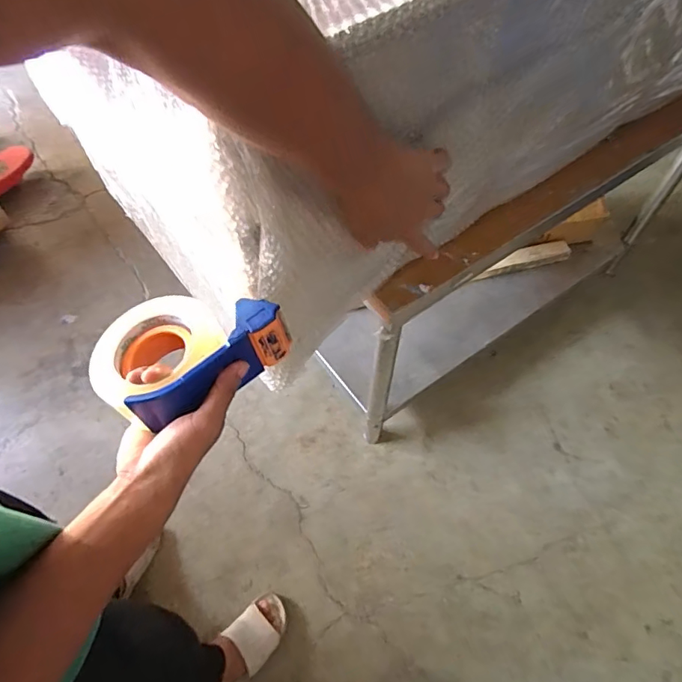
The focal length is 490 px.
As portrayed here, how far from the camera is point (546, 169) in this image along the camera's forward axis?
81.3cm

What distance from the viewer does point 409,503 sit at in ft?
4.215

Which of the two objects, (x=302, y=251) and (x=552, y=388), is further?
(x=552, y=388)

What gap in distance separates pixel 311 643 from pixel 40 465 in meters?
0.890

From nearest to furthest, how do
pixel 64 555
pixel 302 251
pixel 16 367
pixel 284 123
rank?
pixel 284 123
pixel 64 555
pixel 302 251
pixel 16 367

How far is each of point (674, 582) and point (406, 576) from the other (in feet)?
2.147

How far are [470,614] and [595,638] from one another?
292 millimetres

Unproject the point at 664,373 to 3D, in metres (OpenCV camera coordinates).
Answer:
(0.964, 0.098, 1.468)

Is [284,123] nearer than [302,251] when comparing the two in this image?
Yes

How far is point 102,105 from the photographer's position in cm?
64.9

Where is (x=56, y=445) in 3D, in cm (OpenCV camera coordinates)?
(-82.4, 30.3, 140.0)

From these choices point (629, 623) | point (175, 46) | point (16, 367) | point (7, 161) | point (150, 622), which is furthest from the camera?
point (7, 161)

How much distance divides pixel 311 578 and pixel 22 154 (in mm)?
1919

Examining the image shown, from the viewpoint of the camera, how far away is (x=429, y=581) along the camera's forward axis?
1184 millimetres

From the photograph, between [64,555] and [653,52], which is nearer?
[64,555]

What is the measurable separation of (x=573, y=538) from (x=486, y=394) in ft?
1.456

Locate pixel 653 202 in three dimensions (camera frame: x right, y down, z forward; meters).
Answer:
(0.918, -0.406, 1.455)

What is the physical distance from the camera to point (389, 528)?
125.3 cm

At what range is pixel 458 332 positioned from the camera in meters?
1.397

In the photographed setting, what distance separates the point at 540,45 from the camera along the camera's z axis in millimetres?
501

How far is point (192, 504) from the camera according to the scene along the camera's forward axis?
125.0 cm

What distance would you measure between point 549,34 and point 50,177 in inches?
81.96

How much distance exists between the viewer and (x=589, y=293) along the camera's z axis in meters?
1.659
